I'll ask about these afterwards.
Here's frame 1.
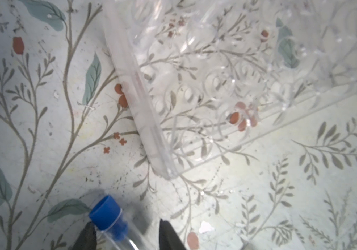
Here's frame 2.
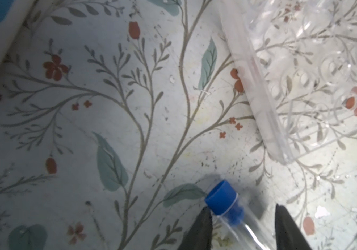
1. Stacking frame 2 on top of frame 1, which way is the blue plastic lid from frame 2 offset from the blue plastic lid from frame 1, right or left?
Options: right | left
right
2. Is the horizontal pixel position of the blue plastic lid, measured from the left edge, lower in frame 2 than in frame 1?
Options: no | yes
no
